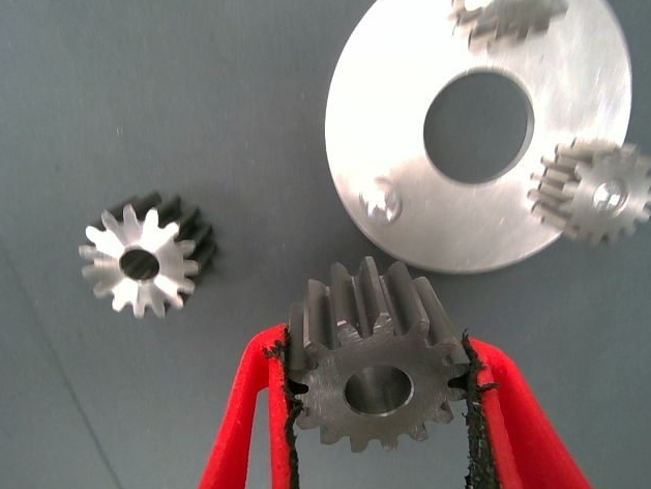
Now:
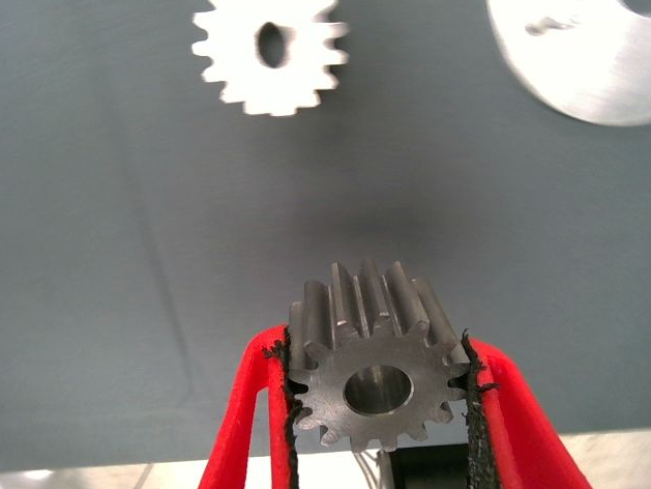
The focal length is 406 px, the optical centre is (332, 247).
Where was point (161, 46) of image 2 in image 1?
[71, 252]
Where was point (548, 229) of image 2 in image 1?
hidden
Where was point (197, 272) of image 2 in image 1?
[128, 425]
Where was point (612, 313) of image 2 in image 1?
hidden
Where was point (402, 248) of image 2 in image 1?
hidden
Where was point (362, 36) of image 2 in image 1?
[237, 227]
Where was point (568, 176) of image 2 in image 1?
[449, 312]
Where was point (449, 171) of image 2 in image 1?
hidden
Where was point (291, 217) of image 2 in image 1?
[204, 371]
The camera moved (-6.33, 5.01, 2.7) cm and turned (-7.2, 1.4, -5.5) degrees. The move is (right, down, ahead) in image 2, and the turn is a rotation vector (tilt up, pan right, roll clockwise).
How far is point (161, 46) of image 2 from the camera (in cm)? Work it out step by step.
In image 1: (71, 252)
Lens distortion: small
Corrected for the turn = (71, 252) rotated by (7.2, -1.4, 5.5) degrees = (57, 174)
Parallax in y = 174 - 46 = 128 px
Pixels from centre = 174 - 247 = -73 px
Depth = (focal length × move down - pixels from centre × move ahead) / parallax = (406 × 5.01 - (-73) × 2.7) / 128 = (2034.06 - (-197.1)) / 128 = 2231.16 / 128 = 17.4 cm
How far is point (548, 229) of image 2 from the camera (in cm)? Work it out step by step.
In image 1: hidden, so can't triangulate
Depth ≈ 22.0 cm
